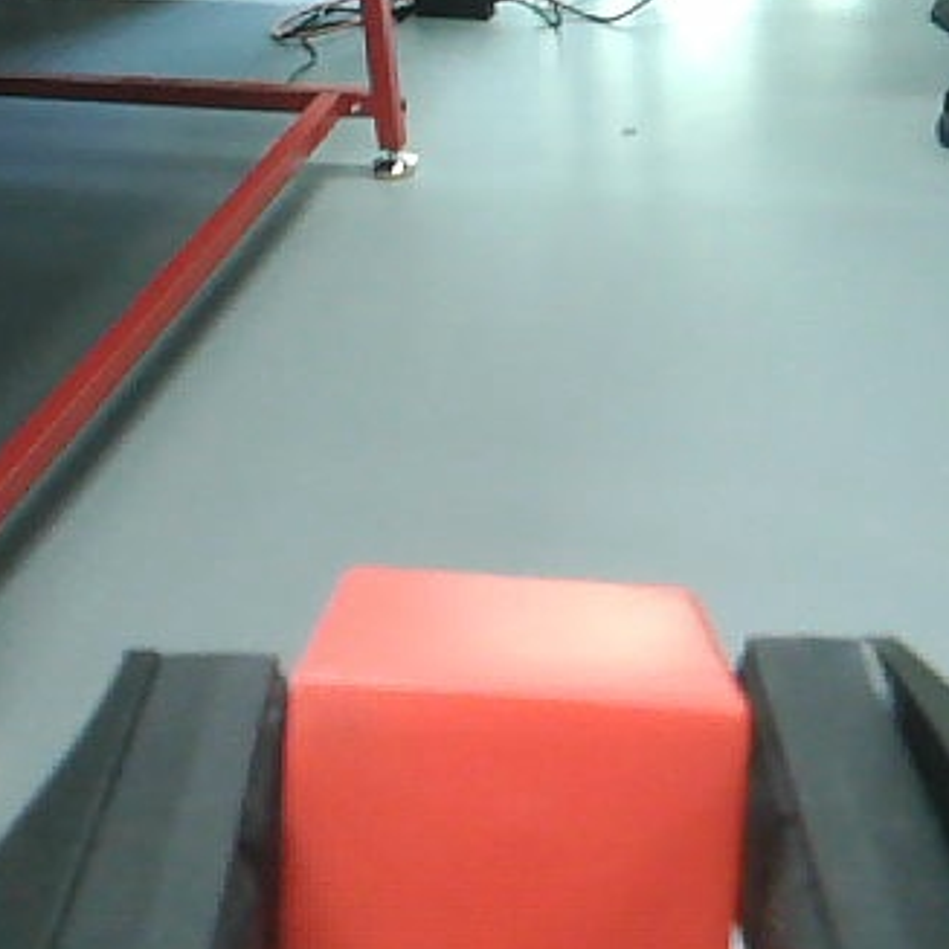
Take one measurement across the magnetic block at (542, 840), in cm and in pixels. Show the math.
True size: about 3.2 cm
Opposite edges: (284, 828), (739, 850)
Apparent size = sqrt((739 - 284)^2 + (850 - 828)^2) = 456 px
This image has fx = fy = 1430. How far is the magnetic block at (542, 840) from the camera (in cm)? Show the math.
Depth = focal length * true size / apparent size = 1430 * 3.2 / 456 = 10.0 cm
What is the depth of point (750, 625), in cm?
146.3
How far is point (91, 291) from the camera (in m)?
2.146
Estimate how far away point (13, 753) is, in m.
1.406
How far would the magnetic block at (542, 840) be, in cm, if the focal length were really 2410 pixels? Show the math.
Depth = focal length * true size / apparent size = 2410 * 3.2 / 456 = 16.9 cm
